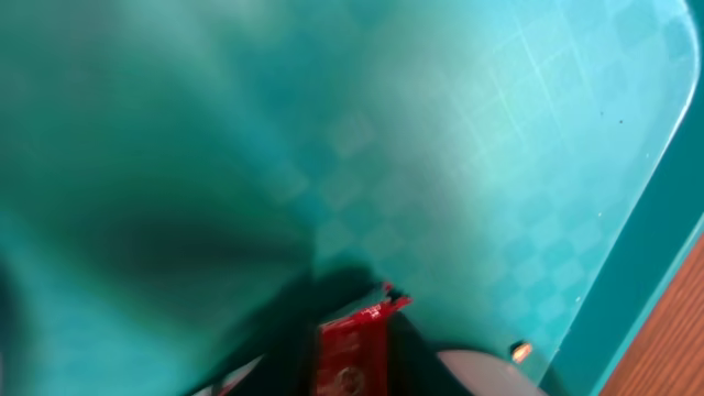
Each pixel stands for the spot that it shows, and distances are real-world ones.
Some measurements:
The estimated distance from the spot at (205,317) to the spot at (408,103) is 3.9 inches.
The direct distance between the spot at (631,169) and the spot at (675,245) works out to 1.2 inches.
Measured from the camera, the spot at (306,183) is 4.3 inches away.
Between the spot at (408,103) and the spot at (526,244), the greater distance from the camera belongs to the spot at (526,244).
In this image, the depth of the spot at (442,244) is roughly 5.0 inches.
